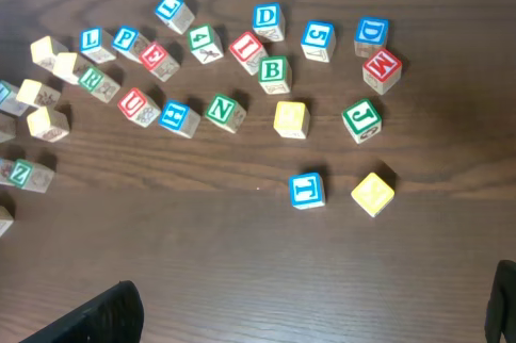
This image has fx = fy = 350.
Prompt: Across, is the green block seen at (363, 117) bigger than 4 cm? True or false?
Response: false

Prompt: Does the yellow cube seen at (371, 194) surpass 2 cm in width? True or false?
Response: true

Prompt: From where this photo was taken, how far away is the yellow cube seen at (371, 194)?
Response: 32.9 cm

